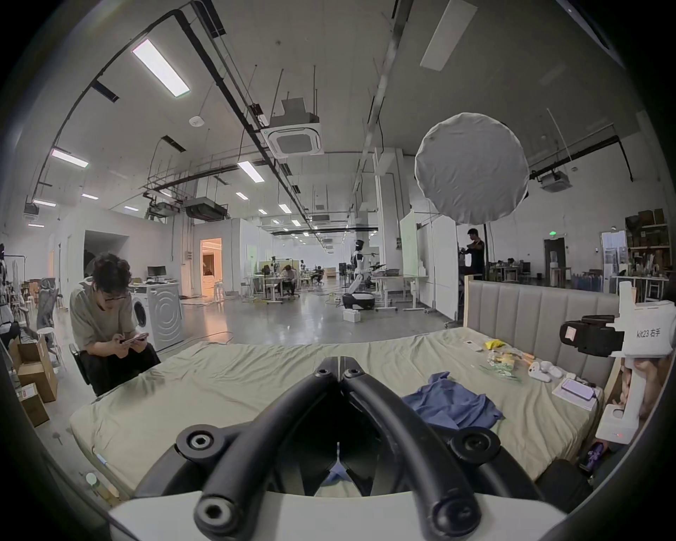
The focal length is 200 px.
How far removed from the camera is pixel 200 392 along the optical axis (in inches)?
23.57

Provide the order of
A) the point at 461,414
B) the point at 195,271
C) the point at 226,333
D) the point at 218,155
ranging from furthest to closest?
the point at 195,271 → the point at 218,155 → the point at 226,333 → the point at 461,414

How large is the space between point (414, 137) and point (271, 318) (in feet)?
22.077

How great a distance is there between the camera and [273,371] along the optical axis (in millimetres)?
857

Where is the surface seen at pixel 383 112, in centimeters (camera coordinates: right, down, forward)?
(125.6, -440.6, 433.8)

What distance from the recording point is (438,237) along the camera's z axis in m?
3.330

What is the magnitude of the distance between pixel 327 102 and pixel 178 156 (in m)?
5.529

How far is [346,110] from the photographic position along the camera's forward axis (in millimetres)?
4308

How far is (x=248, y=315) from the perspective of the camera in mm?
4192

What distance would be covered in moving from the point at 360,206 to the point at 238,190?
5.171 metres

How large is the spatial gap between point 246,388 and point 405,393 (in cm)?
64.0

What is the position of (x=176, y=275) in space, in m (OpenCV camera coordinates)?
(-6.045, 0.142, 5.913)

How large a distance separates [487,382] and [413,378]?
1.066ft

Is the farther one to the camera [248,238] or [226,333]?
[248,238]

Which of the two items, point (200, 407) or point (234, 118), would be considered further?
point (234, 118)

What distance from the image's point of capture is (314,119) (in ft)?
9.120

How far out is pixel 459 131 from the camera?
907mm

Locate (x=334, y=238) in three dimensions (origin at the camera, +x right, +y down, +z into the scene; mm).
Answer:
(-159, -1343, 8044)

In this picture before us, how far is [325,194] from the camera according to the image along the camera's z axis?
28.152 feet

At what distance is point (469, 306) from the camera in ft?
4.054

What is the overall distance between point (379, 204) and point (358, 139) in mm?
2299

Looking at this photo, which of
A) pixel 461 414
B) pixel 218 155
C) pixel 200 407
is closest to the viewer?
pixel 461 414
